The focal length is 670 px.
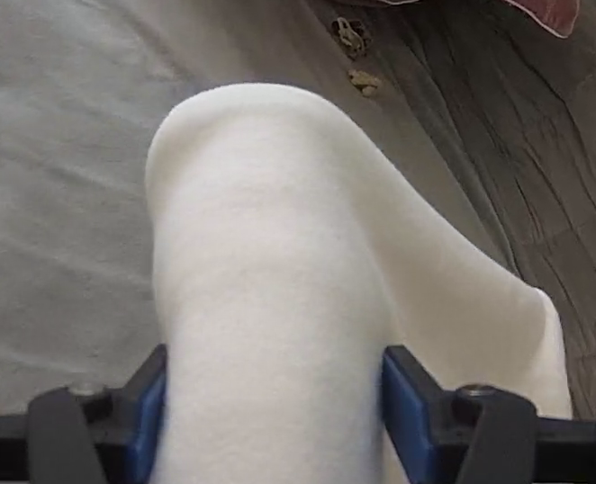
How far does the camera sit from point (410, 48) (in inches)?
34.15

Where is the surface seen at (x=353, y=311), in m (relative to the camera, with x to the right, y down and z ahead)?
(0.011, 0.014, 0.138)

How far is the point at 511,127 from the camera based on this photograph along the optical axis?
0.760 m

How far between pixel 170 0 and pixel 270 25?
0.143 meters

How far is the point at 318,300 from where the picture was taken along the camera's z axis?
0.135 m

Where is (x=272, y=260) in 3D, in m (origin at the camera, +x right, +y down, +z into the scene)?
(-0.005, 0.004, 0.139)

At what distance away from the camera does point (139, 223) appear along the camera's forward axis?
1.163ft

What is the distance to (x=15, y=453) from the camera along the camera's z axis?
0.297ft

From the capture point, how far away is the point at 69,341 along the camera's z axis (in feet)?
0.927

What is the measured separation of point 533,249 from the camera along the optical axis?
2.282 ft

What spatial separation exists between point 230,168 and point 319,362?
56 millimetres

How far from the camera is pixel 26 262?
287mm

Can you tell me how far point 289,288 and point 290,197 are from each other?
0.027 m

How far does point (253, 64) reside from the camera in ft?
1.854

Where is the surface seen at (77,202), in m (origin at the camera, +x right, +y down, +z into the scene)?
(-0.111, -0.019, 0.329)

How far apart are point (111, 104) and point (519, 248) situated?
478 mm
